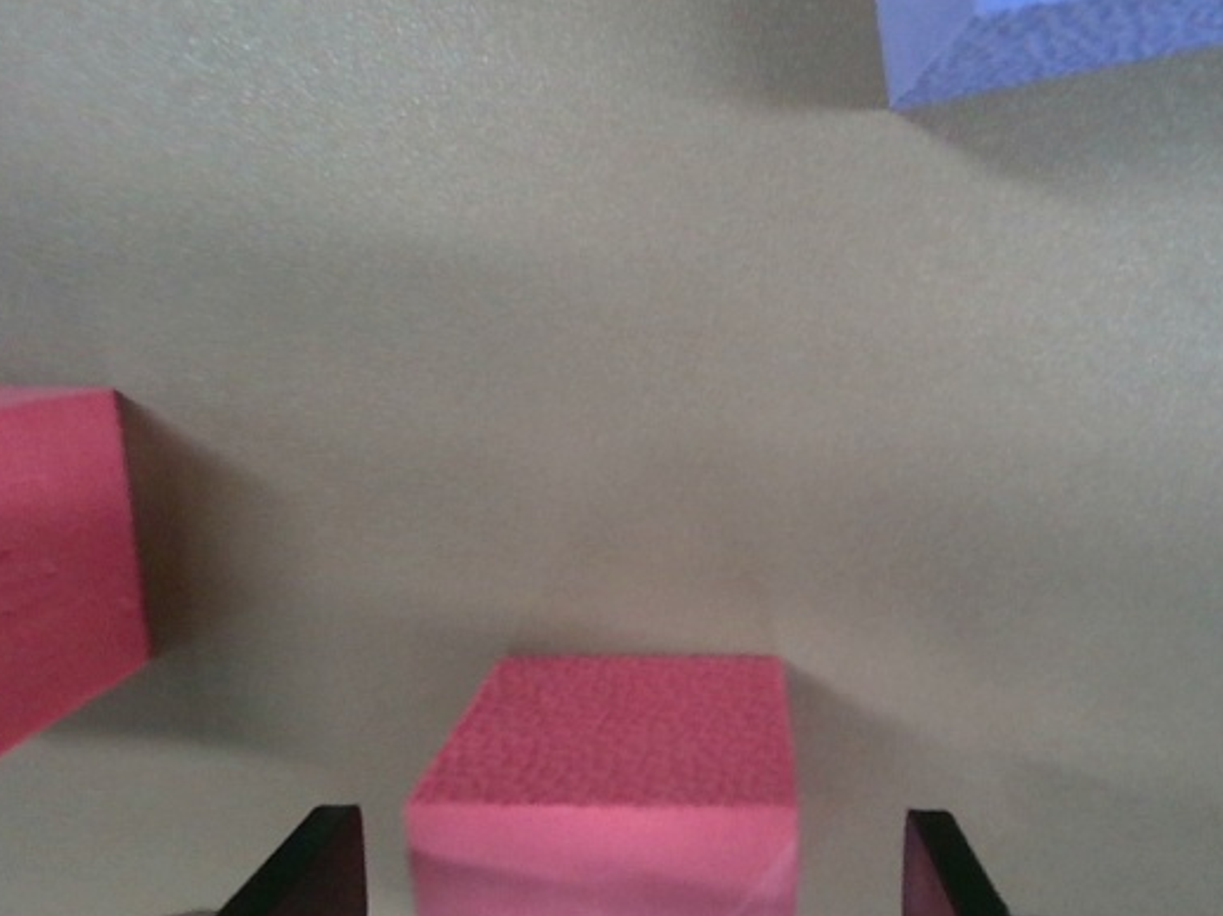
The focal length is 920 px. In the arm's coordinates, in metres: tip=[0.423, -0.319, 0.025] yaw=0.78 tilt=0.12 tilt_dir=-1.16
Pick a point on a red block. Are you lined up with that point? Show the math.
Red block: at (616, 815)
Going straight down, the gripper lands at: (633, 861)
Offset right in the picture ≈ 0.001 m
Offset up in the picture ≈ 0.022 m
Picture right, in the arm's axes = (cos(yaw), sin(yaw)) = (cos(0.78), sin(0.78)) = (0.711, 0.703)
Picture up, in the arm's axes = (-sin(yaw), cos(yaw)) = (-0.703, 0.711)
Move = offset right × picture right + offset up × picture up = 0.001 × (0.711, 0.703) + 0.022 × (-0.703, 0.711) = (-0.015, 0.016) m
Goal = tip + move = (0.423, -0.319) + (-0.015, 0.016) = (0.408, -0.303) m
Length of the move = √((-0.015)² + 0.016²) = 0.022 m
Lined up (within 0.02 m)? 0.022 ≥ 0.02, so no
